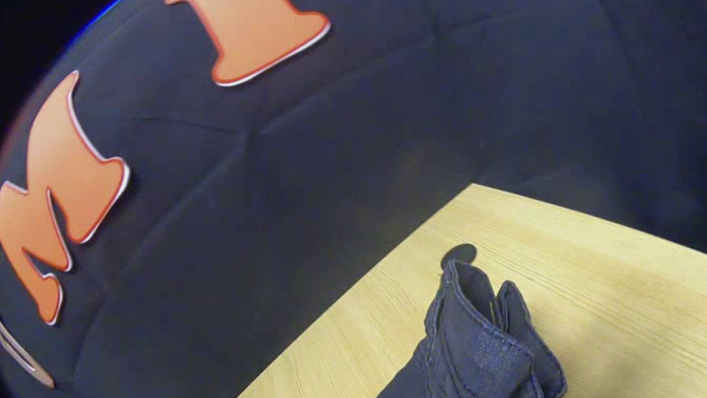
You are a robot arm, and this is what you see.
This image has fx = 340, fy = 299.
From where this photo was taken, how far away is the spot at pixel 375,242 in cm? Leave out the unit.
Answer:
55.5
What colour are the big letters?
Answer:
The big letters are orange.
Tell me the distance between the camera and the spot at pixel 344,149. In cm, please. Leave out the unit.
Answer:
49.4
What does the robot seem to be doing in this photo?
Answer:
Possibly handling dark fabric
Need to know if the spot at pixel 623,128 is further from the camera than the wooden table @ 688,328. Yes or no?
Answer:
yes
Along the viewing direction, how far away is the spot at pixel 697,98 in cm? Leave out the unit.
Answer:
31.6
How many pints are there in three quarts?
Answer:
Six pints
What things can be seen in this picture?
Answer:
Wooden surface, dark folded fabric, large letters, black cloth backdrop
